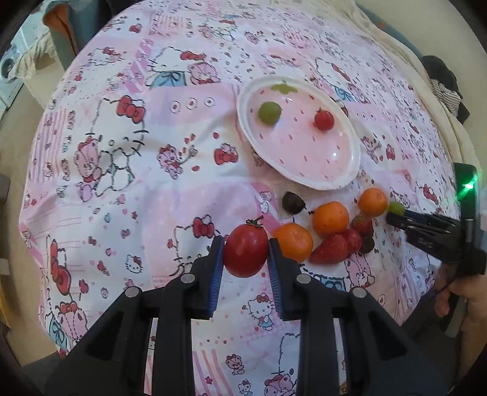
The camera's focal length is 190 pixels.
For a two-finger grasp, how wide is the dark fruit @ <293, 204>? Best guess: 0.026 m.
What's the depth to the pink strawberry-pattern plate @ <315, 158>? Close to 0.250 m.
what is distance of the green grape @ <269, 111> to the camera 0.227 m from the camera.
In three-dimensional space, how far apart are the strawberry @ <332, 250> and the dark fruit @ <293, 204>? About 0.067 m.
